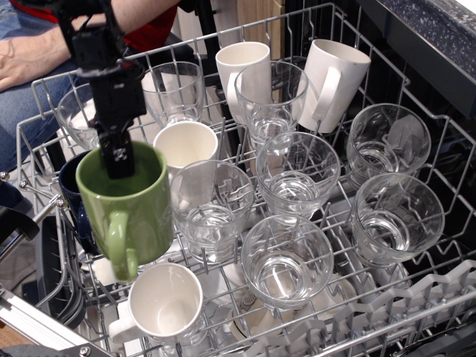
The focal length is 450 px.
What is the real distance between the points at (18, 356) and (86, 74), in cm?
24.3
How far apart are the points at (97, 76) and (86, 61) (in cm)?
1.8
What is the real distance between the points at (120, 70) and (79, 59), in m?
0.036
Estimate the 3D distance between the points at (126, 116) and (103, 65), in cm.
5.2
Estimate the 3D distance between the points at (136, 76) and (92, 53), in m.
0.043
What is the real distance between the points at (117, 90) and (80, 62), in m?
0.040
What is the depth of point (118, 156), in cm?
41.4
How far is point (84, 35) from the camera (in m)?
0.394
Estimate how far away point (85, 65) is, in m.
0.407
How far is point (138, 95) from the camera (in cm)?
43.0
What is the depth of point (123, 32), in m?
0.427
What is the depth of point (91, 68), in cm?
40.9
